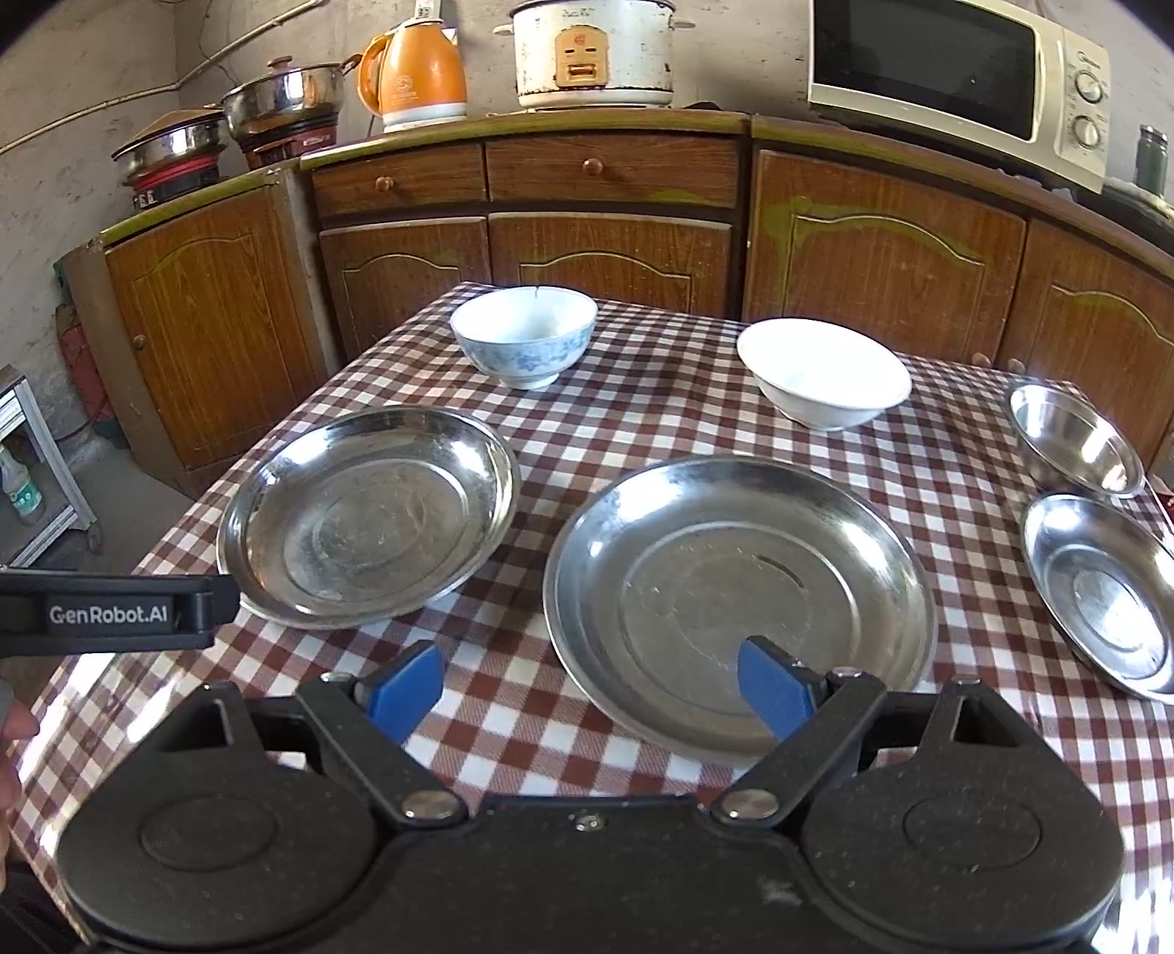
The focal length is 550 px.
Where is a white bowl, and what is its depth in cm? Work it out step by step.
Position in the image: (523, 319)
Opposite edges: (456, 337), (590, 337)
Size in the image = 590 - 456 = 134 px
Actual size ~ 11.1 cm
Depth = focal length * actual size / size in the image = 550 * 11.1 / 134 = 45.6 cm
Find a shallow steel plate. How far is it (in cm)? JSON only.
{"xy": [690, 558], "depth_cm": 32.8}
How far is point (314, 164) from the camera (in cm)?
74.2
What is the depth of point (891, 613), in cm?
26.8
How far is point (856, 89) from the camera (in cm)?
49.4
